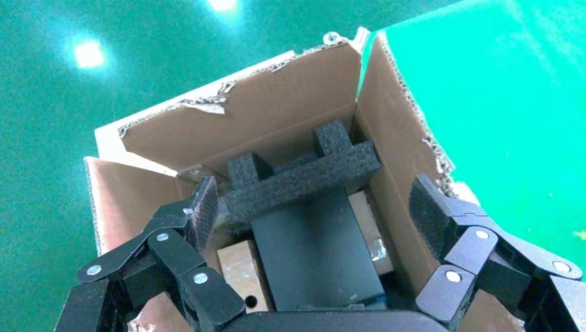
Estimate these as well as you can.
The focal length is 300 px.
<question>Let me know the depth of the spot at pixel (438,40). Give it in inches. Roughly is fine. Spell it out.</question>
<answer>eighteen inches</answer>
<question>Can you tell how far the spot at pixel (122,268) is from the camera in inches? Roughly is fine. Spell it out.</question>
<answer>four inches</answer>
<question>Say the depth of the spot at pixel (520,41). Give it in inches. Roughly is fine. Spell it out.</question>
<answer>seventeen inches</answer>
<question>Estimate how far from the lens the spot at pixel (514,207) is. Give it in inches. Roughly is fine. Spell it out.</question>
<answer>sixteen inches</answer>
